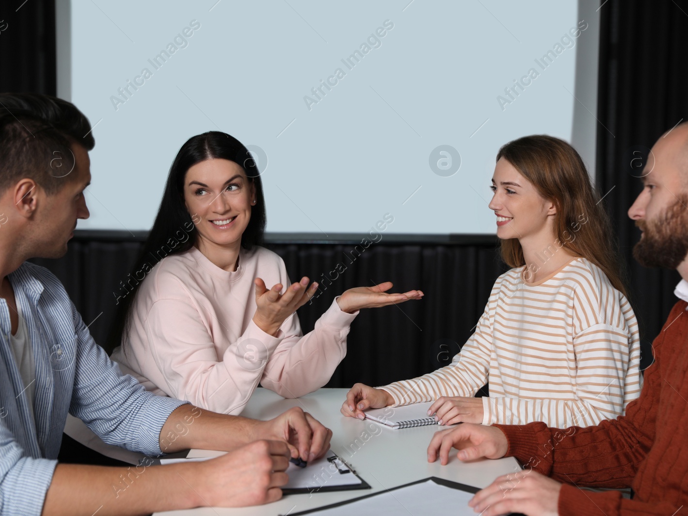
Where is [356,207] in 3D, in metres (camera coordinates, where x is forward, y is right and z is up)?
(3.64, 0.07, 0.29)

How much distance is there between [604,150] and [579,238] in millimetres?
2110

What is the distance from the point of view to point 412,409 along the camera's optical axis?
63.7 inches

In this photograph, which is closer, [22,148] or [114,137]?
[22,148]

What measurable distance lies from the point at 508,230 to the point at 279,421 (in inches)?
38.0

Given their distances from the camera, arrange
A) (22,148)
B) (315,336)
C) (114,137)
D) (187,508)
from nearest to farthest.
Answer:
1. (187,508)
2. (22,148)
3. (315,336)
4. (114,137)

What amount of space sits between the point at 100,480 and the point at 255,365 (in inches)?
22.5

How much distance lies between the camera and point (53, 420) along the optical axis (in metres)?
1.40

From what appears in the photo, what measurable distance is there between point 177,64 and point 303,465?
287 cm

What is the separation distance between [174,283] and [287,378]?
0.43m

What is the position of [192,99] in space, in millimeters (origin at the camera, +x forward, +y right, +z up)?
(3524, -842, 880)

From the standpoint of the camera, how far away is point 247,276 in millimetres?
2055

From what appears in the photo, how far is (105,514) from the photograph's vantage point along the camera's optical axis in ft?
3.36

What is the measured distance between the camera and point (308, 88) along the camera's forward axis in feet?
11.7

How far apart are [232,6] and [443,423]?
285 centimetres

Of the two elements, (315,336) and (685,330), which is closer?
(685,330)

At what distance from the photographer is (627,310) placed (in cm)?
170

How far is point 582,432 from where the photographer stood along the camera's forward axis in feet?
4.58

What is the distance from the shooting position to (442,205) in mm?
3670

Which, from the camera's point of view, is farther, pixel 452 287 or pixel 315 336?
pixel 452 287

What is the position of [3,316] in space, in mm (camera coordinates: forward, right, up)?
(1223, -654, -111)

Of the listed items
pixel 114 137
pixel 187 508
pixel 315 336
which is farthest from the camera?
pixel 114 137

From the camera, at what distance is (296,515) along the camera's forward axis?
0.98 m
